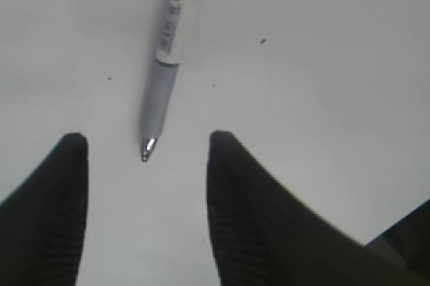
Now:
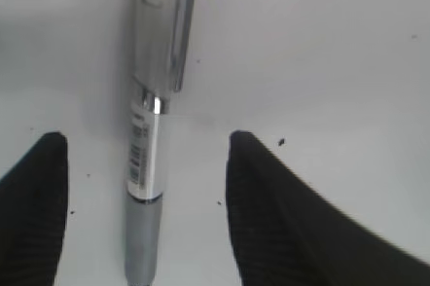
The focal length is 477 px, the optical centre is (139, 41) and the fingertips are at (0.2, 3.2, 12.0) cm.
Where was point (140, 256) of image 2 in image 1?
[156, 107]
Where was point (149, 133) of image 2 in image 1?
[180, 11]
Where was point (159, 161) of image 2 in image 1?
[183, 35]
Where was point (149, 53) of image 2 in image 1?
out of view
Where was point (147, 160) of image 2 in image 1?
[175, 32]
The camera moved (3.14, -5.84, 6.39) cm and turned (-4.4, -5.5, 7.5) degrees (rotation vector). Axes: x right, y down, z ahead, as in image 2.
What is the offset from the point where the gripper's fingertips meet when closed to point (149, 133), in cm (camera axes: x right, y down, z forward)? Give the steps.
Match in image 1: (180, 11)
Lens distortion: small
With the camera's turn undone = (180, 11) rotated by (4.4, 5.5, -7.5) degrees = (220, -35)
Shift in y = -35 - 133 = -168 px
Pixels from centre = -35 - 41 = -76 px
Depth = (focal length * move down - pixels from centre * move ahead) / shift = (477 * (-5.84) - (-76) * 6.39) / (-168) = (-2785.68 - (-485.64)) / (-168) = -2300.04 / (-168) = 13.7 cm
Right of the camera = (x - centre x) * depth / focal length = (149 - 139) * 13.7 / 477 = 0.3 cm
Down from the camera = (y - centre y) * depth / focal length = (133 - 41) * 13.7 / 477 = 2.6 cm
Offset = (right, down, depth) - fingertips = (0.3, 2.6, 13.7) - (0.2, 3.2, 12.0) = (0.1, -0.6, 1.7) cm
Between the fingers? no
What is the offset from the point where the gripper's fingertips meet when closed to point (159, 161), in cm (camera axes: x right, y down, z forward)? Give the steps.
Match in image 1: (183, 35)
Lens distortion: small
With the camera's turn undone = (183, 35) rotated by (4.4, 5.5, -7.5) degrees = (226, -11)
Shift in y = -11 - 161 = -172 px
Pixels from centre = -11 - 41 = -52 px
Depth = (focal length * move down - pixels from centre * move ahead) / shift = (477 * (-5.84) - (-52) * 6.39) / (-172) = (-2785.68 - (-332.28)) / (-172) = -2453.4 / (-172) = 14.3 cm
Right of the camera = (x - centre x) * depth / focal length = (159 - 139) * 14.3 / 477 = 0.6 cm
Down from the camera = (y - centre y) * depth / focal length = (161 - 41) * 14.3 / 477 = 3.6 cm
Offset = (right, down, depth) - fingertips = (0.6, 3.6, 14.3) - (0.2, 3.2, 12.0) = (0.4, 0.4, 2.3) cm
Between the fingers? no
